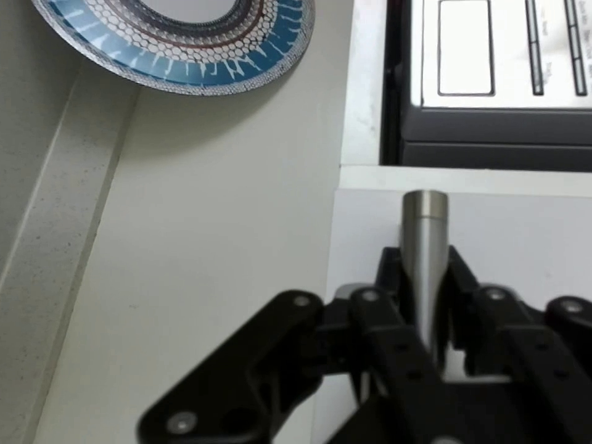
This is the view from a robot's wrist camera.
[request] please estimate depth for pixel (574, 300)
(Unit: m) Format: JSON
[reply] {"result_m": 0.115}
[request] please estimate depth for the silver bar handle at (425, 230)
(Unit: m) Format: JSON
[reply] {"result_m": 0.147}
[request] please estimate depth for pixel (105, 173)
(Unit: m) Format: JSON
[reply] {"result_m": 0.677}
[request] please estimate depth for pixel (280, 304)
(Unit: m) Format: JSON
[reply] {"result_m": 0.119}
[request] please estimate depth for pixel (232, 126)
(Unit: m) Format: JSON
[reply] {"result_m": 0.685}
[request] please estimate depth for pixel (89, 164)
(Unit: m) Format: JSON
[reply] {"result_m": 0.686}
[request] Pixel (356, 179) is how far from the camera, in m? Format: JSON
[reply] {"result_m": 0.211}
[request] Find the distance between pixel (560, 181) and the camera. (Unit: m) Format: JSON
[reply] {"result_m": 0.193}
